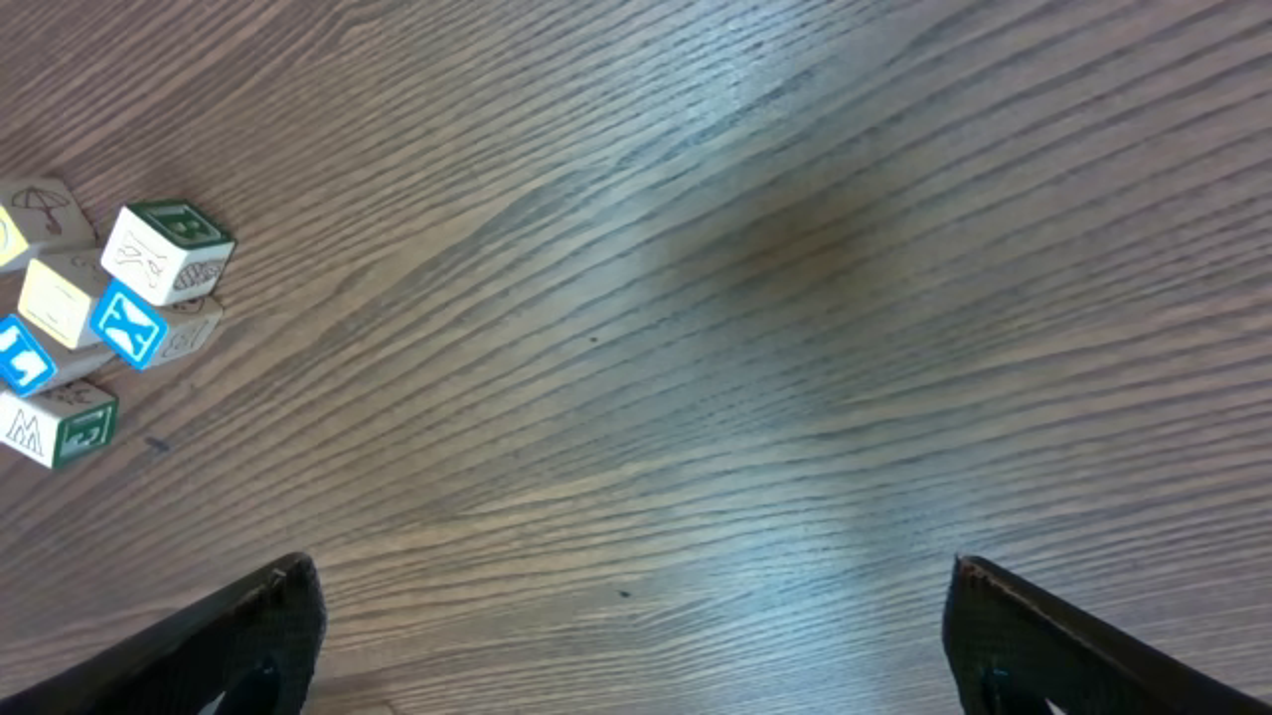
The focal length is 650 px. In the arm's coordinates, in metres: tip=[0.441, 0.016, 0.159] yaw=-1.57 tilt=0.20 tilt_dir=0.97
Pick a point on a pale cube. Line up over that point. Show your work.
Pale cube: at (169, 249)
Going straight down, the gripper lands at: (704, 315)
Offset right in the picture ≈ -0.209 m
Offset up in the picture ≈ 0.024 m
Picture right, in the arm's axes = (cos(yaw), sin(yaw)) = (cos(-1.57), sin(-1.57)) = (0.001, -1.000)
Picture up, in the arm's axes = (-sin(yaw), cos(yaw)) = (1.000, 0.001)
Move = offset right × picture right + offset up × picture up = -0.209 × (0.001, -1.000) + 0.024 × (1.000, 0.001) = (0.024, 0.209) m
Goal = tip + move = (0.441, 0.016) + (0.024, 0.209) = (0.465, 0.225) m
Length of the move = √(0.024² + 0.209²) = 0.210 m
Already lined up (within 0.02 m)? 0.210 ≥ 0.02, so no
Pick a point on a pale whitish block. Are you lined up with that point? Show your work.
Pale whitish block: at (64, 286)
Going straight down, the gripper lands at: (704, 315)
Offset right in the picture ≈ -0.265 m
Offset up in the picture ≈ 0.007 m
Picture right, in the arm's axes = (cos(yaw), sin(yaw)) = (cos(-1.57), sin(-1.57)) = (0.001, -1.000)
Picture up, in the arm's axes = (-sin(yaw), cos(yaw)) = (1.000, 0.001)
Move = offset right × picture right + offset up × picture up = -0.265 × (0.001, -1.000) + 0.007 × (1.000, 0.001) = (0.007, 0.265) m
Goal = tip + move = (0.441, 0.016) + (0.007, 0.265) = (0.448, 0.281) m
Length of the move = √(0.007² + 0.265²) = 0.265 m
Lined up (within 0.02 m)? 0.265 ≥ 0.02, so no
